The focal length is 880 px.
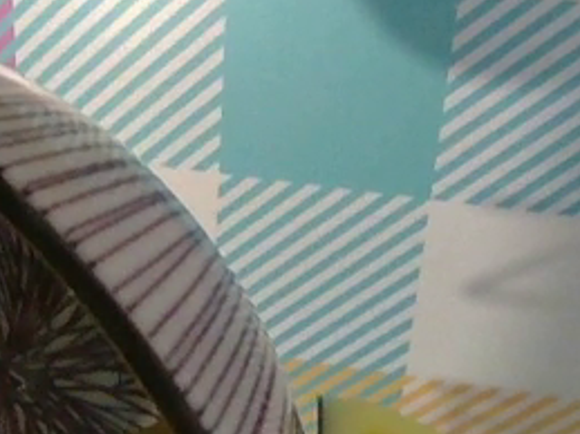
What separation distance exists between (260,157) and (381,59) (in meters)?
0.065

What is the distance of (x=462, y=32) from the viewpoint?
0.324 meters

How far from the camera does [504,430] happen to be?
0.407 m

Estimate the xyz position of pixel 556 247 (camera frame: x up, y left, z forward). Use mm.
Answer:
(-11, -107, 362)

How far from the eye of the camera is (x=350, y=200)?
36.4cm

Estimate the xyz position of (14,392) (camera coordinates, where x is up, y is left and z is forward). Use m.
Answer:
(-0.024, 0.039, 0.126)

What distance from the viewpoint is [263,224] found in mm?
374

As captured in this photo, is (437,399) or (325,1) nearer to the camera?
(325,1)

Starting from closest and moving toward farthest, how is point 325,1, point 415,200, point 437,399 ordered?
point 325,1 → point 415,200 → point 437,399

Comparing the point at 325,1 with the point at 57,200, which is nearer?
the point at 57,200

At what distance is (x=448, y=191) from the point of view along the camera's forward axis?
35.5 centimetres

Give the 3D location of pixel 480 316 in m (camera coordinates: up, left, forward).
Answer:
(-0.041, -0.080, 0.381)

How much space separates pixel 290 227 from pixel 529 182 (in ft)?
0.324

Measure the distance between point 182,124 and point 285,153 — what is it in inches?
1.72

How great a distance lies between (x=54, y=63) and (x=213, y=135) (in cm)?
7.1

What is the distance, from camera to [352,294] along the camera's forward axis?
385 mm

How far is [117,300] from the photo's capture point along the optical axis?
0.201 feet

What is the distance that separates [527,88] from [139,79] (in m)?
0.151

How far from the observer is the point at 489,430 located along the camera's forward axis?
1.339 feet

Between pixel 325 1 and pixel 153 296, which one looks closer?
pixel 153 296

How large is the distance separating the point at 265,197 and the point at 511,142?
0.102 metres

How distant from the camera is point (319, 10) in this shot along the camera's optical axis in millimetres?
326

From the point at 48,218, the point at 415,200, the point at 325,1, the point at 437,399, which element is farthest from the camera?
the point at 437,399
